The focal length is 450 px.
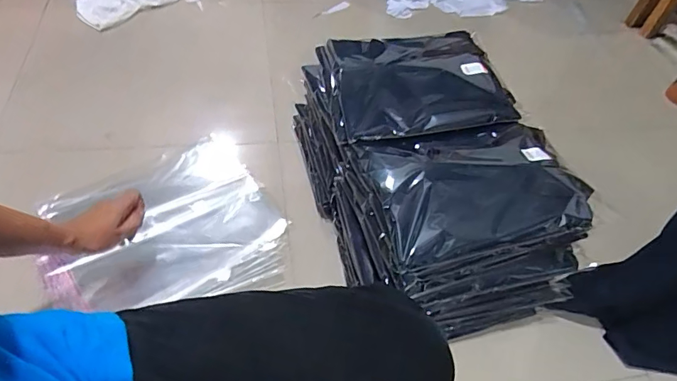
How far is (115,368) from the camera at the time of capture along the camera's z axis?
1.239 feet

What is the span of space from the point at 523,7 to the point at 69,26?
4.560ft

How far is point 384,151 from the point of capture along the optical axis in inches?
29.72

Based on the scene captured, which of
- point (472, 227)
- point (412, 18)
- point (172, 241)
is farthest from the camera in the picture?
point (412, 18)

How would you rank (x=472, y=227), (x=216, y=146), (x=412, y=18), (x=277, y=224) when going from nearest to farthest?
(x=472, y=227), (x=277, y=224), (x=216, y=146), (x=412, y=18)

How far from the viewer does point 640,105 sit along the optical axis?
1318 millimetres

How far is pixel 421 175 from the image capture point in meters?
0.701

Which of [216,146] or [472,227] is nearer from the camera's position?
[472,227]

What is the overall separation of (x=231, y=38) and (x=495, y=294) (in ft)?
3.326

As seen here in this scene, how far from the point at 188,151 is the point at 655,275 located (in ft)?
2.957

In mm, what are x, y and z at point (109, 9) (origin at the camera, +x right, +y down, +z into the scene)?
(-609, -482, 1206)

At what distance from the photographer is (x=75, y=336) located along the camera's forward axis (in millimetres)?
394

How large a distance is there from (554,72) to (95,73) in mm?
1305

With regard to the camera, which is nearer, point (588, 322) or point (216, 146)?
point (588, 322)

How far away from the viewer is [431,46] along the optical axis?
34.78 inches

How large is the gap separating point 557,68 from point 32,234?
141.0 cm

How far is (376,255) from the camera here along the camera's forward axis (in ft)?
2.317

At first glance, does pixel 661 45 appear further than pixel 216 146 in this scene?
Yes

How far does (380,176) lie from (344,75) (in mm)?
244

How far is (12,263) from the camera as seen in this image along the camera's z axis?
0.760m

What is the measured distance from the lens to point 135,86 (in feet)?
3.787

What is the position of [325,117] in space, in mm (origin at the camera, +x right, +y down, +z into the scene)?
(-25, -143, 889)

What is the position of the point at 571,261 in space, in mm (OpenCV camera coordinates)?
(365, 111, 711)
